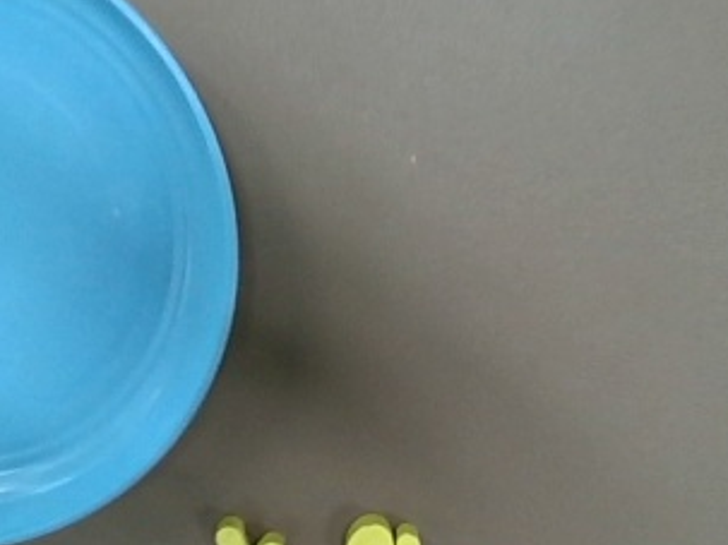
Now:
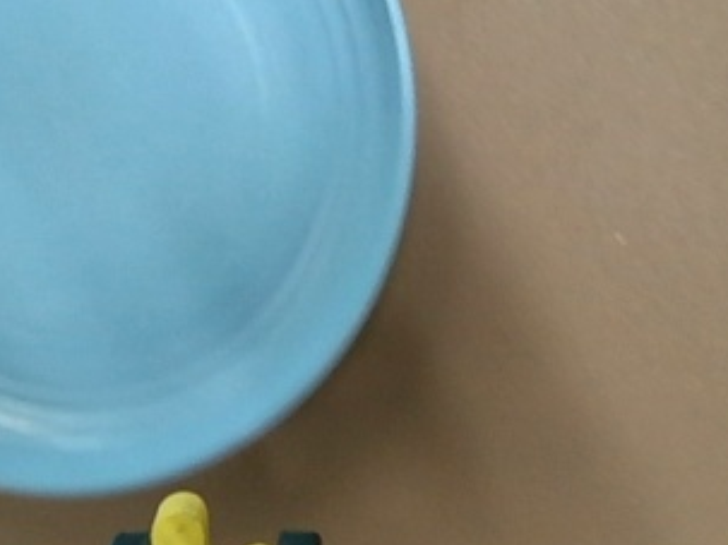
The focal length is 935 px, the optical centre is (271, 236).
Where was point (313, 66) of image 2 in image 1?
[123, 115]
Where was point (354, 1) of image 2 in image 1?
[133, 54]
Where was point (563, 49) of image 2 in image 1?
[312, 29]
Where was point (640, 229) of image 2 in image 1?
[425, 145]
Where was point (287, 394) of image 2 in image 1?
[202, 380]
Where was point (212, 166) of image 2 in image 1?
[76, 224]
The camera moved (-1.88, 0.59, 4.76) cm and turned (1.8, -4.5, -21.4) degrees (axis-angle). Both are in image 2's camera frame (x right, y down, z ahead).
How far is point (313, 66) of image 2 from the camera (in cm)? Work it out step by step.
In image 1: (123, 115)
Lens distortion: small
With the camera's turn undone = (123, 115) rotated by (-1.8, 4.5, 21.4) degrees = (244, 113)
Shift in x = 244 − 313 = -69 px
Pixels from centre = 244 − 271 = -27 px
Depth = (focal length × move right − pixels from centre × move ahead) ÷ shift = (935 × (-1.88) − (-27) × 4.76) ÷ (-69) = (-1757.8 − (-128.52)) ÷ (-69) = -1629.28 ÷ (-69) = 23.6 cm
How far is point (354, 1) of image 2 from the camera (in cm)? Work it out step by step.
In image 1: (133, 54)
Lens distortion: small
With the camera's turn undone = (133, 54) rotated by (-1.8, 4.5, 21.4) degrees = (276, 61)
Shift in x = 276 − 354 = -78 px
Pixels from centre = 276 − 271 = 5 px
Depth = (focal length × move right − pixels from centre × move ahead) ÷ shift = (935 × (-1.88) − 5 × 4.76) ÷ (-78) = (-1757.8 − 23.8) ÷ (-78) = -1781.6 ÷ (-78) = 22.8 cm
